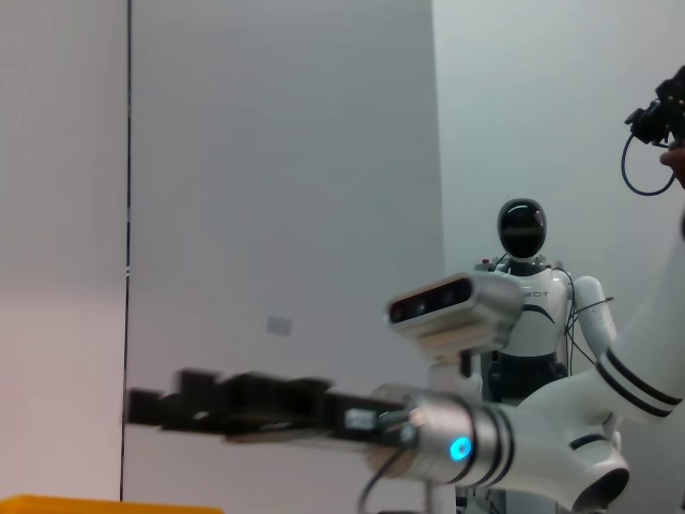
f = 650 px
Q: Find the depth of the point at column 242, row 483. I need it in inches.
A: 30.5 in
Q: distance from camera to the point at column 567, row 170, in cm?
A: 279.1 cm
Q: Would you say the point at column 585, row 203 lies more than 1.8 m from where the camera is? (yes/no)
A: Yes
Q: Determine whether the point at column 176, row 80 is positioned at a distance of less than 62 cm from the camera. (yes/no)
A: No
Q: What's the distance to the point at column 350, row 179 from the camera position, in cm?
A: 80.2 cm
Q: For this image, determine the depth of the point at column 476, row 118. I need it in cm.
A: 289.1 cm
